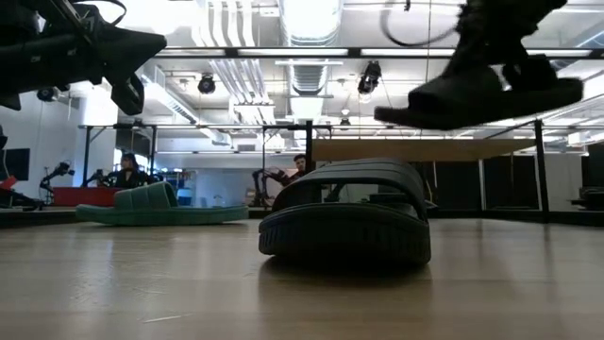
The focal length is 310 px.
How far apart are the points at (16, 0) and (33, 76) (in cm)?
10.0
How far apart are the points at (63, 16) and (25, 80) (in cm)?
11.7
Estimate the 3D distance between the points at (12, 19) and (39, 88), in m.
0.082
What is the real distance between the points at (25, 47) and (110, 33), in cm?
9.5
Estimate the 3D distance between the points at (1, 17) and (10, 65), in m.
0.061
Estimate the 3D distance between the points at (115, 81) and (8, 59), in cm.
10.9
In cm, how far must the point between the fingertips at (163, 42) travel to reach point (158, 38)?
0.8
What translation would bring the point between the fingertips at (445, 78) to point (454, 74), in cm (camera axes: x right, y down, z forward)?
0.9, -0.5, -0.3
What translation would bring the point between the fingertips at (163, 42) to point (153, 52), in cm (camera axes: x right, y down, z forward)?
-1.2, 1.3, -0.3
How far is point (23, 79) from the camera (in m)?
0.374
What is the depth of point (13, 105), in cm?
39.2
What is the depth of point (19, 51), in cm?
36.4
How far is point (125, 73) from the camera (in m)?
0.398
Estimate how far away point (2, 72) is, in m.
0.365
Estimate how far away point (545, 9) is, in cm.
35.8
